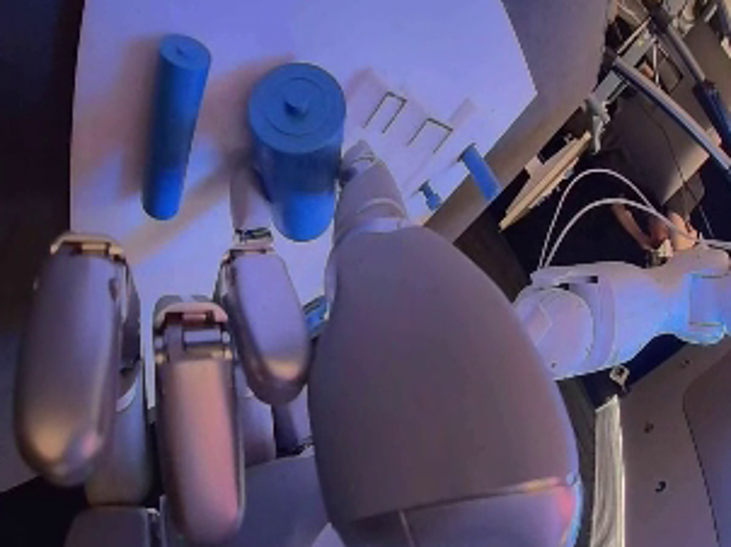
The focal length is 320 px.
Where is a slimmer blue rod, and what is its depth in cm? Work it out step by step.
Location: (173, 119)
Opposite edges: (163, 219), (186, 37)
Apparent size = sqrt((186 - 163)^2 + (219 - 37)^2) = 183 px
Physical size ≈ 5.0 cm
Distance from the camera = focal length * physical size / apparent size = 320 * 5.0 / 183 = 8.7 cm
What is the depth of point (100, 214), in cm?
10.5
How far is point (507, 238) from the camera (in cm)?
205.0
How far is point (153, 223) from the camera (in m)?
0.13
